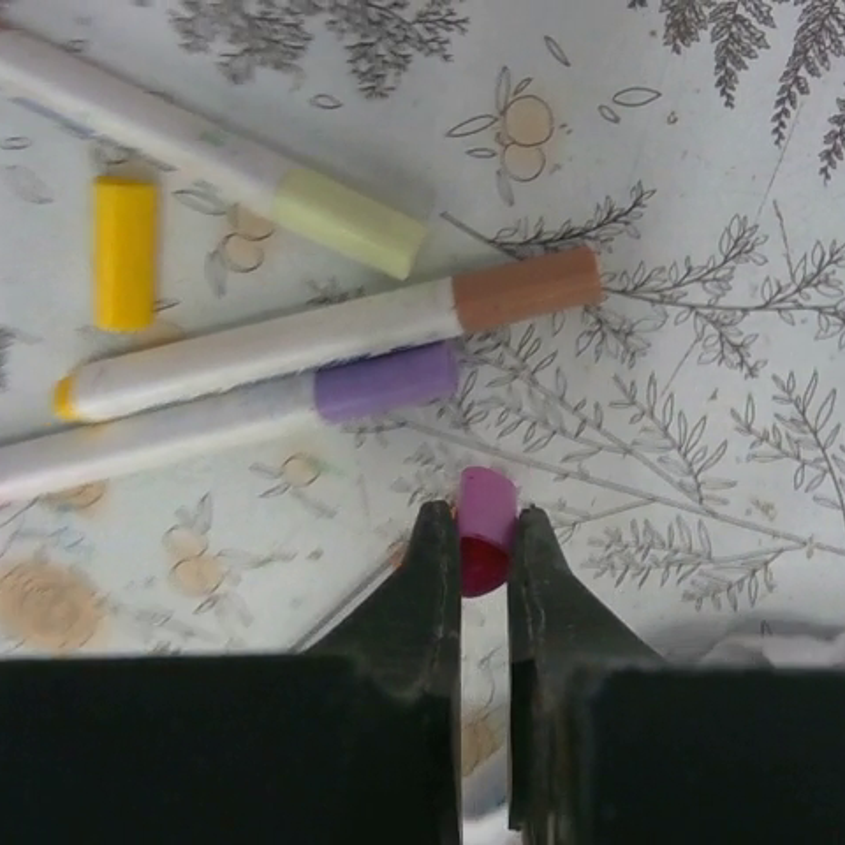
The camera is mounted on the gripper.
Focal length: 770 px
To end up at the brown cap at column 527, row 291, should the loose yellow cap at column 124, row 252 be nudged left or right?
Right.
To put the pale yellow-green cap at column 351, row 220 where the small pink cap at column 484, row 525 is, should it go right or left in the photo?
Right.
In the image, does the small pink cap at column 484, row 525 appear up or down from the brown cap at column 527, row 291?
Down.
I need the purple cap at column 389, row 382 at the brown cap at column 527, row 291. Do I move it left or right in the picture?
Right.
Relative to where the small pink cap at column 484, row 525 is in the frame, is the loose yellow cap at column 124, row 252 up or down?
Up.
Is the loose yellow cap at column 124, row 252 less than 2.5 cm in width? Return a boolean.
True
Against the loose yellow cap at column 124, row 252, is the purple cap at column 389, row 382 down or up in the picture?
Down.
